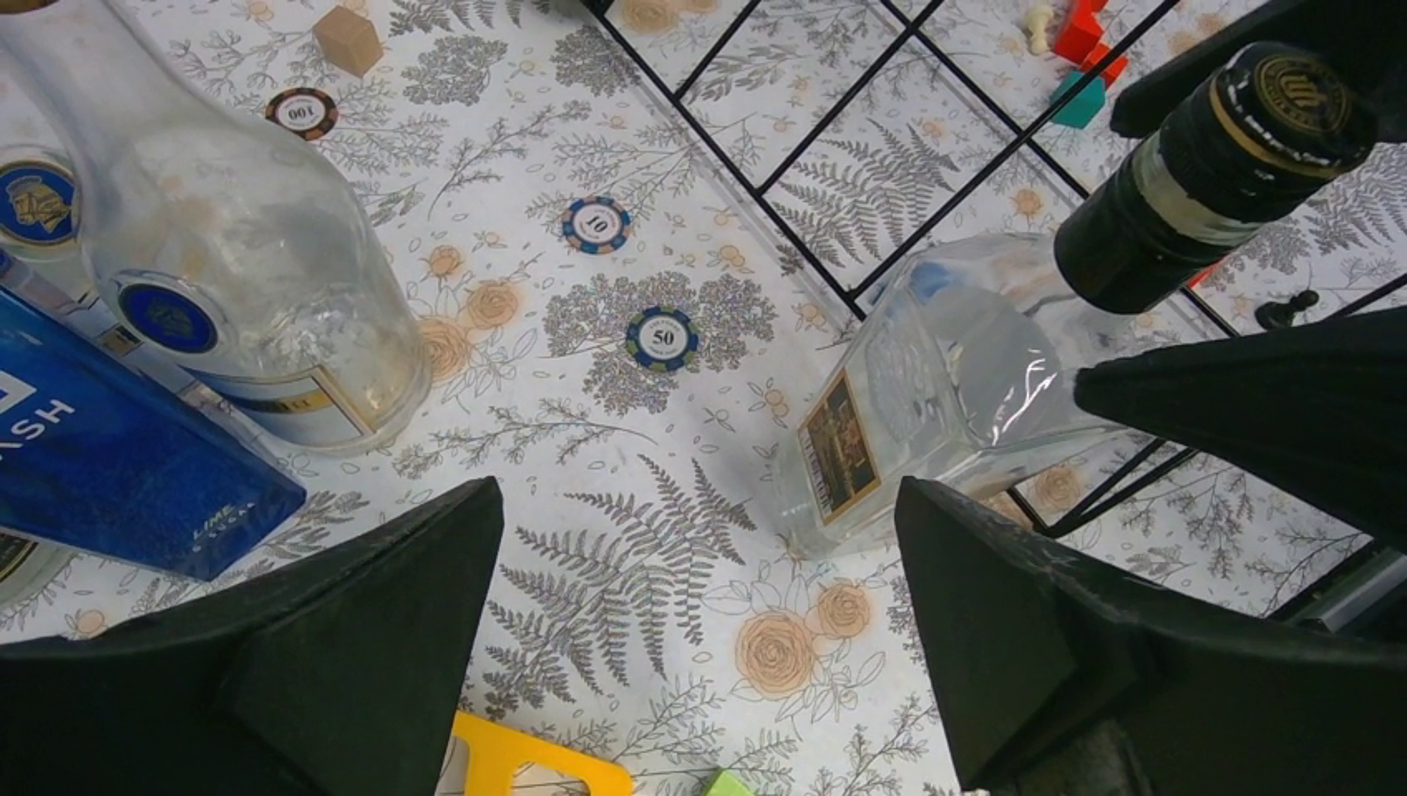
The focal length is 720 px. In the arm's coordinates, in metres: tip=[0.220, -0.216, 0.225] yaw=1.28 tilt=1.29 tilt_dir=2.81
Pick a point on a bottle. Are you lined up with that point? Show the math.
Bottle: pixel (231, 249)
Spot straight below the gripper: (639, 619)
Offset right in the picture ≈ -0.141 m
Offset up in the picture ≈ 0.089 m
Picture right, in the arm's axes = (cos(yaw), sin(yaw)) = (cos(1.28), sin(1.28)) = (0.287, 0.958)
Picture up, in the arm's axes = (-sin(yaw), cos(yaw)) = (-0.958, 0.287)
Move = offset right × picture right + offset up × picture up = -0.141 × (0.287, 0.958) + 0.089 × (-0.958, 0.287) = (-0.126, -0.110) m
Target = tip + move = (0.220, -0.216) + (-0.126, -0.110) = (0.094, -0.326) m
Distance to move = √((-0.126)² + (-0.110)²) = 0.167 m
Lined up (within 0.02 m)? 0.167 ≥ 0.02, so no
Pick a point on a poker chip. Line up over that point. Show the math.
Poker chip: pixel (661, 332)
Spot straight below the gripper: (639, 619)
Offset right in the picture ≈ 0.005 m
Offset up in the picture ≈ 0.155 m
Picture right, in the arm's axes = (cos(yaw), sin(yaw)) = (cos(1.28), sin(1.28)) = (0.287, 0.958)
Picture up, in the arm's axes = (-sin(yaw), cos(yaw)) = (-0.958, 0.287)
Move = offset right × picture right + offset up × picture up = 0.005 × (0.287, 0.958) + 0.155 × (-0.958, 0.287) = (-0.147, 0.049) m
Target = tip + move = (0.220, -0.216) + (-0.147, 0.049) = (0.073, -0.167) m
Distance to move = √((-0.147)² + 0.049²) = 0.155 m
Already lined up (within 0.02 m)? 0.155 ≥ 0.02, so no
